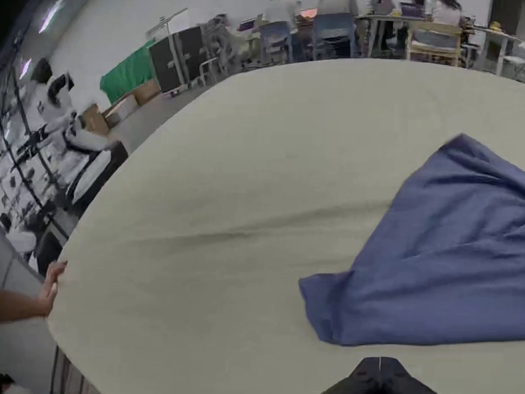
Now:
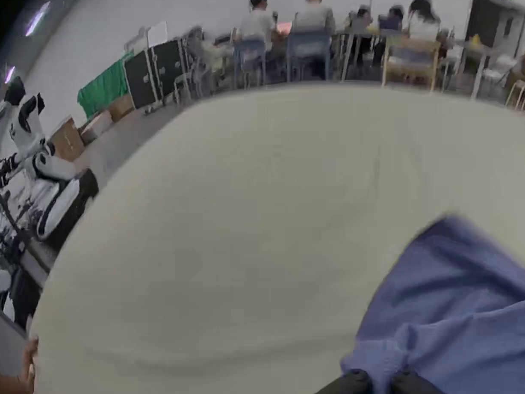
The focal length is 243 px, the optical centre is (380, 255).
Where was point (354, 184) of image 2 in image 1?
[387, 123]
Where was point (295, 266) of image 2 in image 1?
[339, 171]
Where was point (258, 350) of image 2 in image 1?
[304, 225]
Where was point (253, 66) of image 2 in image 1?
[279, 48]
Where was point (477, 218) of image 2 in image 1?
[492, 151]
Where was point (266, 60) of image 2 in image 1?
[292, 43]
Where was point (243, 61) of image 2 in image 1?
[269, 45]
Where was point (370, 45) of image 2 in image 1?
[394, 29]
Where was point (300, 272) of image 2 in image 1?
[344, 174]
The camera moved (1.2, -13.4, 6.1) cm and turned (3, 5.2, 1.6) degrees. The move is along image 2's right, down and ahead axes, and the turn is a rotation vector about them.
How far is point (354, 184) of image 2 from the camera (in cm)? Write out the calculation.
Match in image 1: (387, 123)
Lens distortion: too large to triangulate
Depth by eye ≈ 45.1 cm
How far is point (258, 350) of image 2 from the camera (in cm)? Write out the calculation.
Match in image 1: (304, 225)
Lens distortion: too large to triangulate
Depth by eye ≈ 25.3 cm
